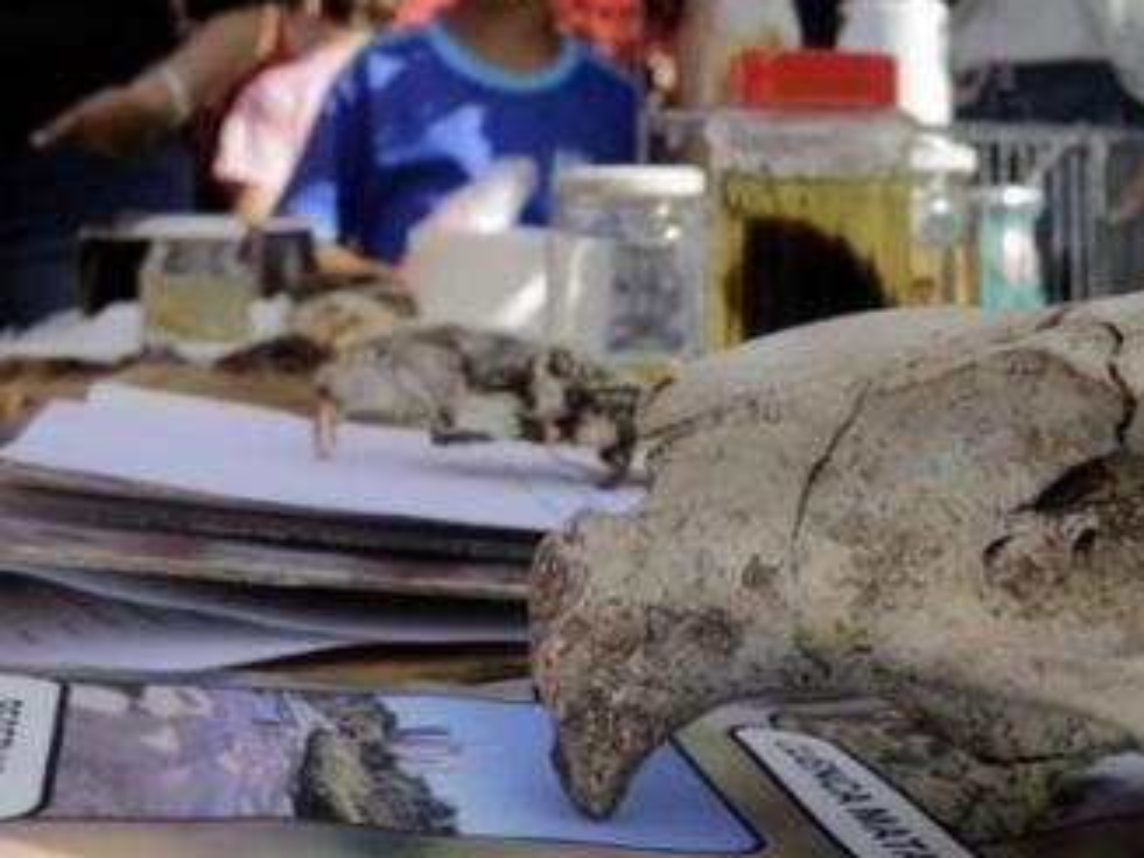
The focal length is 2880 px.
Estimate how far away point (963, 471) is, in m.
0.634
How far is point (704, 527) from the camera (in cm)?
63.6
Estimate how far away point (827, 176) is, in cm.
112.4
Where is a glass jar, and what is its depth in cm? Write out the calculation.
Position in the image: (809, 190)
Edge pixels: (788, 327), (827, 50)
Size in pixels = √((827 - 788)² + (327 - 50)²) = 280 px
Actual size ≈ 10.9 cm
Distance from the camera = focal length × actual size / size in pixels = 2880 × 10.9 / 280 = 112.1 cm
